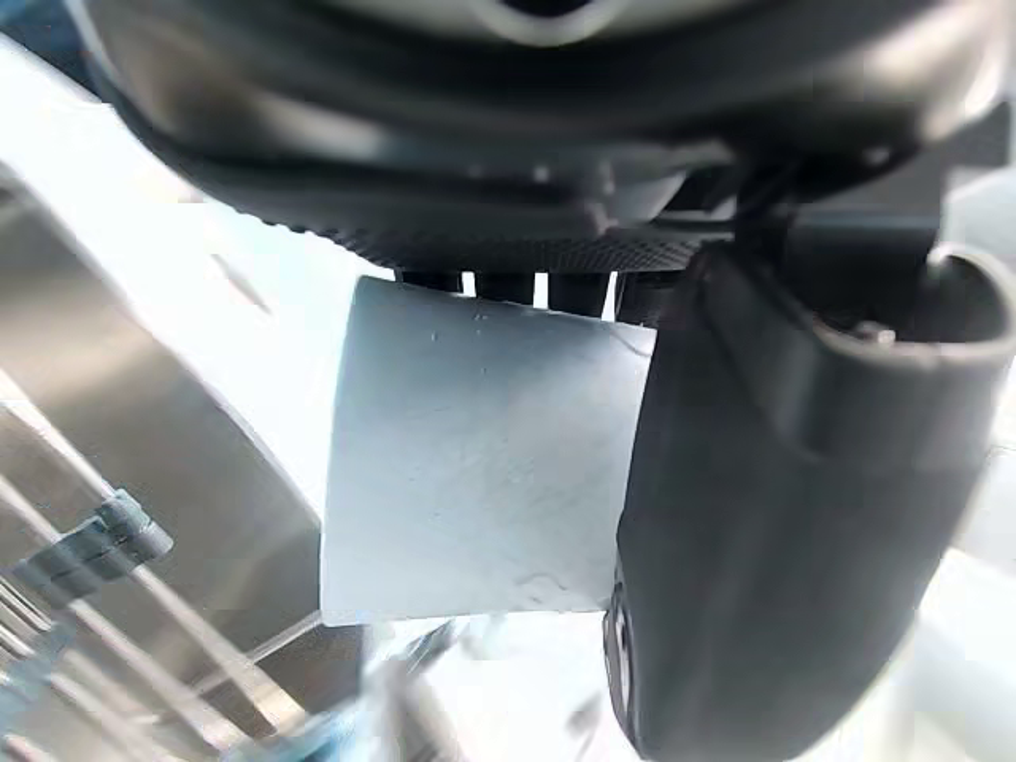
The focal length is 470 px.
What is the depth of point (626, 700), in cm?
7.7
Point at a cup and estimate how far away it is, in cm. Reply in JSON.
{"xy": [478, 461], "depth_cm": 8.3}
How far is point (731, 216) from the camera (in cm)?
5.5
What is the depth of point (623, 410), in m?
0.087
